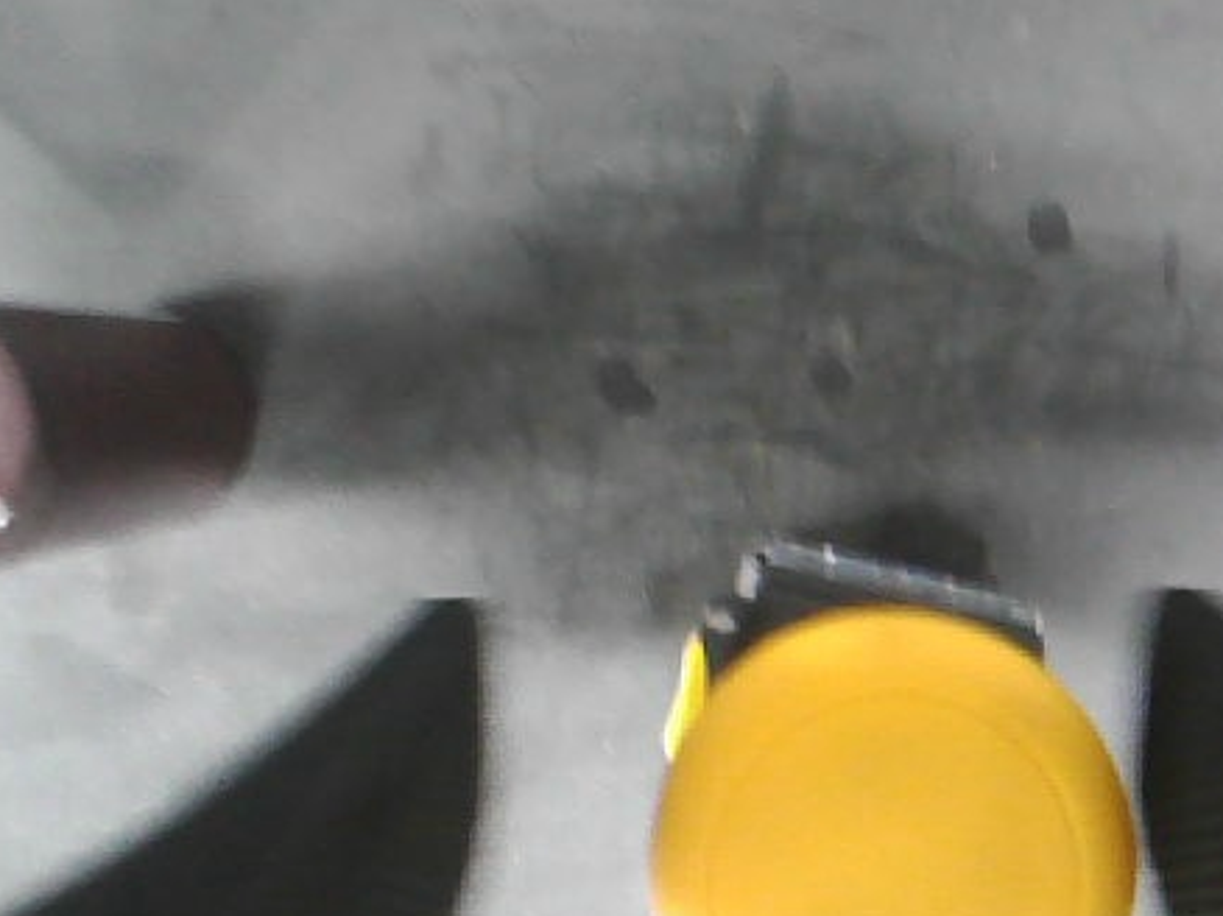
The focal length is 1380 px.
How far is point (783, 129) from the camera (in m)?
0.186
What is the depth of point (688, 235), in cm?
18.6
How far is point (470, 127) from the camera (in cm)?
18.7
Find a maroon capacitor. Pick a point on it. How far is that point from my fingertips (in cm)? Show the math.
Where the fingertips would meet: at (815, 694), depth ~ 12.0 cm
Maroon capacitor: at (76, 425), depth ~ 14.3 cm
Ahead = object depth - fingertip depth = 14.3 - 12.0 = 2.3 cm
Right of the fingertips ~ -7.6 cm
Down from the fingertips ~ -2.2 cm
Straight-line distance = sqrt(ahead**2 + right**2 + down**2) = sqrt(2.3**2 + (-7.6)**2 + (-2.2)**2) = 8.2 cm
